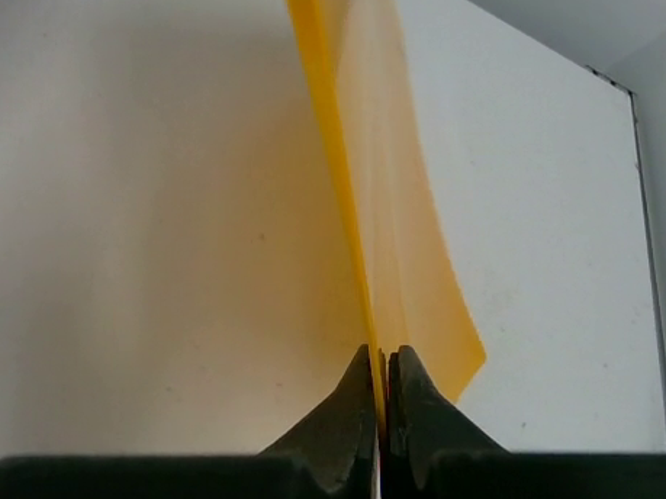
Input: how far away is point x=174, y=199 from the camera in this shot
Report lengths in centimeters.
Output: About 32.3 centimeters.
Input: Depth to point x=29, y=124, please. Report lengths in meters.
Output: 0.303 meters.
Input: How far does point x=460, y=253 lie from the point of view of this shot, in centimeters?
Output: Point x=460, y=253 sits about 40.3 centimeters away.
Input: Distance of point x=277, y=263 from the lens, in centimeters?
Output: Its depth is about 33.8 centimeters.
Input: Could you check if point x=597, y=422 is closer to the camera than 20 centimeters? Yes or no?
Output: no
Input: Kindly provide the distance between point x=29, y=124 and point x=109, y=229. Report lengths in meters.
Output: About 0.066 meters apart.
